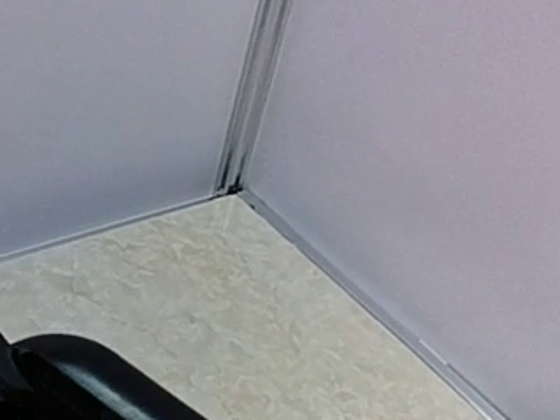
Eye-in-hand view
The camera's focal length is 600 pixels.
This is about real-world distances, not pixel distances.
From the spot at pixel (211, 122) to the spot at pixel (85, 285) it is 11.9 inches.
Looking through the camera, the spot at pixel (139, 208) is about 31.9 inches away.
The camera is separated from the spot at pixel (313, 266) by 29.9 inches.
